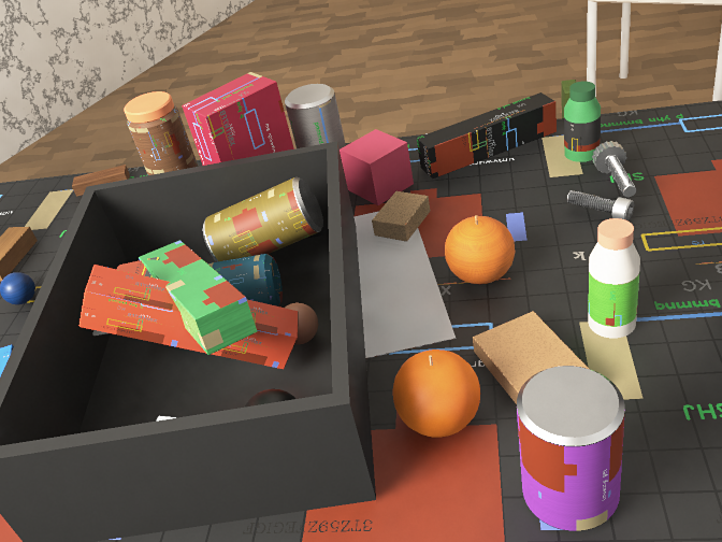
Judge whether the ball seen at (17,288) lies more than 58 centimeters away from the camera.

Yes

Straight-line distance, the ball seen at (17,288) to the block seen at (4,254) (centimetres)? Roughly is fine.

10

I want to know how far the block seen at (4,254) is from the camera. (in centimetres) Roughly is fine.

99

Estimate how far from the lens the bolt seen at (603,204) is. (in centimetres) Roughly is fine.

86

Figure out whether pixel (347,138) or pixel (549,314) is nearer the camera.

pixel (549,314)

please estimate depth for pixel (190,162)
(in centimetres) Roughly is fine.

103

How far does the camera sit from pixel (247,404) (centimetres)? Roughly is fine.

66

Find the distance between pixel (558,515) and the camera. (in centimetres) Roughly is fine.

56

